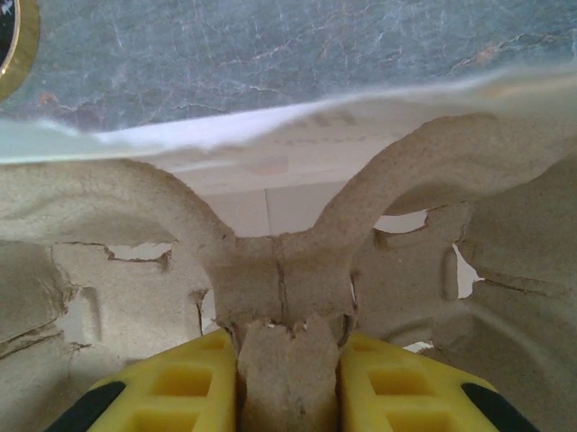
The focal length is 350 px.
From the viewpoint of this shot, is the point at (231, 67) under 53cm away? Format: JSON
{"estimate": true}

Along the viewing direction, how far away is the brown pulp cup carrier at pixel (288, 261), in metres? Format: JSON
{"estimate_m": 0.068}

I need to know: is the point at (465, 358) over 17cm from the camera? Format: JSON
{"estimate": false}

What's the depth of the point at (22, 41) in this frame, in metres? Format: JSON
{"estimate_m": 0.305}

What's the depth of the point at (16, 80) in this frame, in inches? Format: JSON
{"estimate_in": 12.5}

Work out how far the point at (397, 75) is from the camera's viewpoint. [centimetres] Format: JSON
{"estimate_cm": 27.8}

